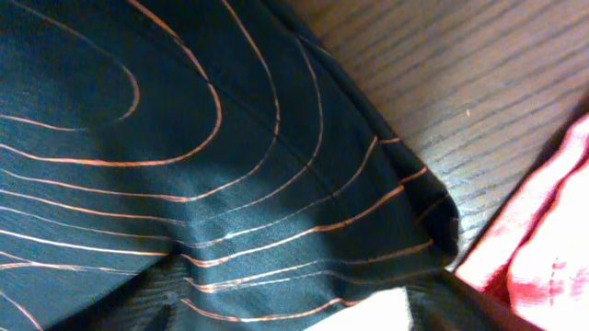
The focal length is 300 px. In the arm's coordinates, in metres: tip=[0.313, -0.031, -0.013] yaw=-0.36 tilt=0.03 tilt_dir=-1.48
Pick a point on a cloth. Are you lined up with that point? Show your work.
Cloth: pixel (205, 159)
Spot straight below the gripper: (291, 270)
Error right in the picture ≈ -0.022 m
Error up in the picture ≈ 0.040 m
Picture right, in the arm's axes = (cos(yaw), sin(yaw)) = (cos(-0.36), sin(-0.36)) = (0.936, -0.352)
Picture up, in the arm's axes = (-sin(yaw), cos(yaw)) = (0.352, 0.936)
Move = error right * picture right + error up * picture up = -0.022 * (0.936, -0.352) + 0.040 * (0.352, 0.936) = (-0.007, 0.045) m
Goal = tip + move = (0.313, -0.031) + (-0.007, 0.045) = (0.306, 0.014) m
Distance to move = sqrt((-0.007)^2 + 0.045^2) = 0.046 m
Lined up (within 0.02 m)? 0.046 >= 0.02, so no
